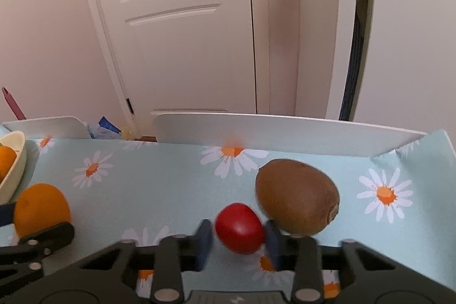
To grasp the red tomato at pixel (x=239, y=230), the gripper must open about 0.034 m.
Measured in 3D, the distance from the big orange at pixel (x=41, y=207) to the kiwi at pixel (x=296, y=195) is 0.184 m.
